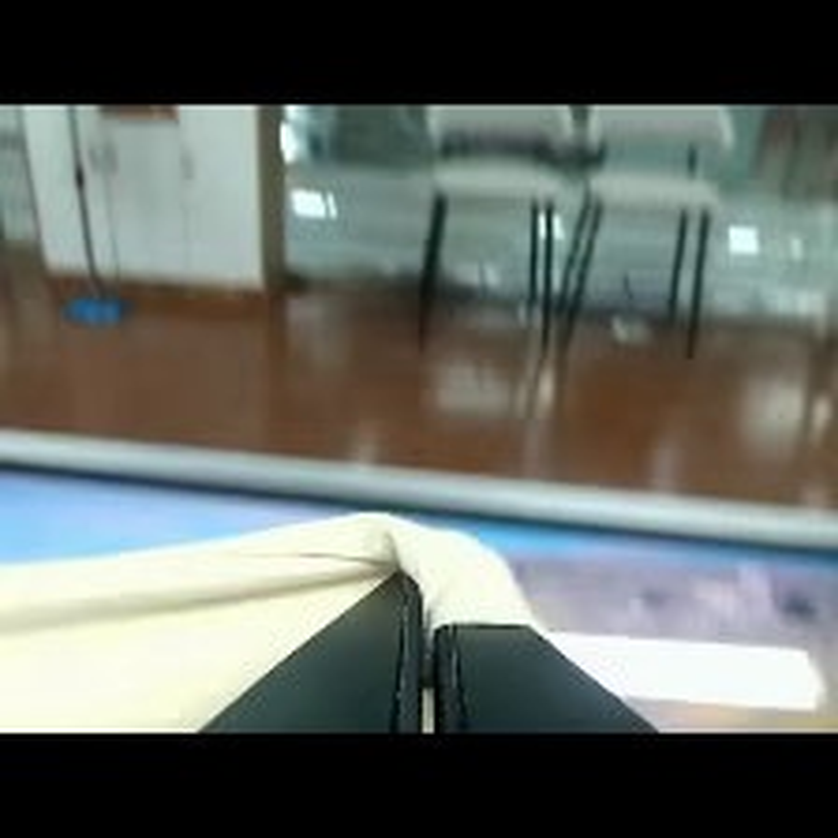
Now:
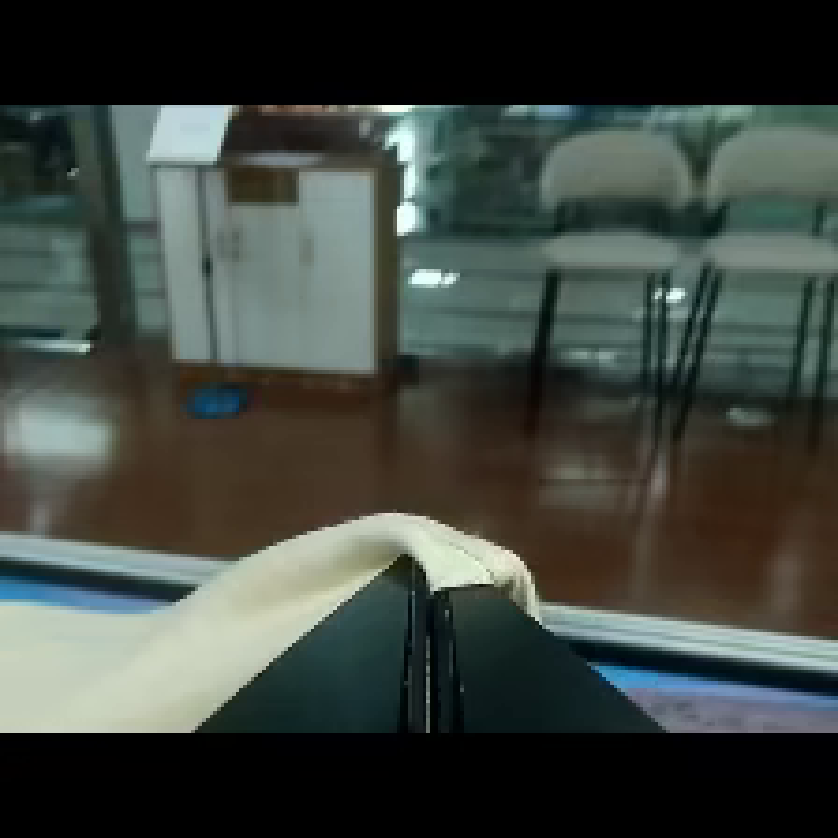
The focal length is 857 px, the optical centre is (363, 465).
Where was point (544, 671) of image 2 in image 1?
on the gripper
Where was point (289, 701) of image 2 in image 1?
on the gripper
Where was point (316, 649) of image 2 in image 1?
on the gripper
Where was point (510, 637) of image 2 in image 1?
on the gripper
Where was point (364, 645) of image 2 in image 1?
on the gripper
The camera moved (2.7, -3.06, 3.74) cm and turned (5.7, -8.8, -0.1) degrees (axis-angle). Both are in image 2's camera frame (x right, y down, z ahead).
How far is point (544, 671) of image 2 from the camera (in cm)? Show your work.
Same point in image 1: it moves with the camera, so can't triangulate
Depth ~ 12.0 cm
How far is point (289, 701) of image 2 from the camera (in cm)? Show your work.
Same point in image 1: it moves with the camera, so can't triangulate
Depth ~ 11.1 cm
